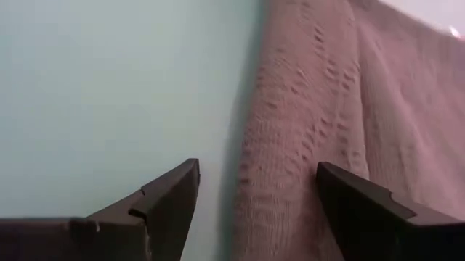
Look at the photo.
estimated depth of the cloth at (327, 125) ... 11.9 centimetres.
Image up/down needed from the gripper axis for the cloth at (327, 125) ... Up.
the cloth at (327, 125) side relative to gripper (left/right) ... Right.
